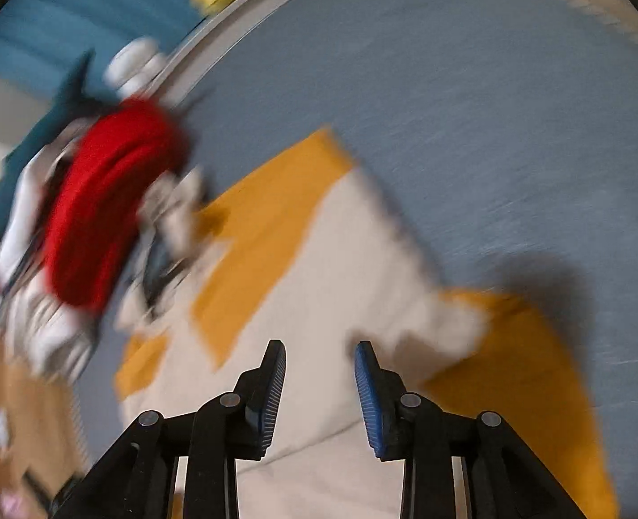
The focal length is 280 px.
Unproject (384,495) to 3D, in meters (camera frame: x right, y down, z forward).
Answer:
(0.050, 0.178, 0.148)

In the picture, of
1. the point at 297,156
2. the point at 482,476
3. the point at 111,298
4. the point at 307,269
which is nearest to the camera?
the point at 482,476

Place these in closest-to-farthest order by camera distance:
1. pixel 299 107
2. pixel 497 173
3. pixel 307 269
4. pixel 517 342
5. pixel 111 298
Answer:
pixel 517 342, pixel 497 173, pixel 307 269, pixel 299 107, pixel 111 298

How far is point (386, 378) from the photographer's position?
0.092m

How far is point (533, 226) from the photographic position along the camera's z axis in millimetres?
160

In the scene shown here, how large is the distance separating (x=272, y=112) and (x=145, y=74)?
779mm

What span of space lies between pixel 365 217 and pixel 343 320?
0.089m

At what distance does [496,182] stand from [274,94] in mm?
405

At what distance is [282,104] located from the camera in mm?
398

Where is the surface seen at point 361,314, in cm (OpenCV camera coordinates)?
(3.3, 4.2, 21.0)

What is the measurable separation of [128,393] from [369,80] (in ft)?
1.983

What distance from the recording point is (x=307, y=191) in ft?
0.933

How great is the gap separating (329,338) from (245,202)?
0.211 meters

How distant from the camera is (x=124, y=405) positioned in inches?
14.25

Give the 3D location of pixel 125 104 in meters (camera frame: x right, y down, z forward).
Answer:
(-0.506, -0.417, 0.510)

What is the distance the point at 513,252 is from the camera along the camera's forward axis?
0.166 meters

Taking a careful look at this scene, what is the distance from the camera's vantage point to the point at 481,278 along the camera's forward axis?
176mm

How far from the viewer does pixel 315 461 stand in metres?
0.189

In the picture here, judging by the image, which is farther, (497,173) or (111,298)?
(111,298)

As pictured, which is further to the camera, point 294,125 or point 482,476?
point 294,125

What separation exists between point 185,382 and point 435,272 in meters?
0.311

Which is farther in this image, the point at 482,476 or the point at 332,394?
the point at 332,394

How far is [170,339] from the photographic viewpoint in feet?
1.081
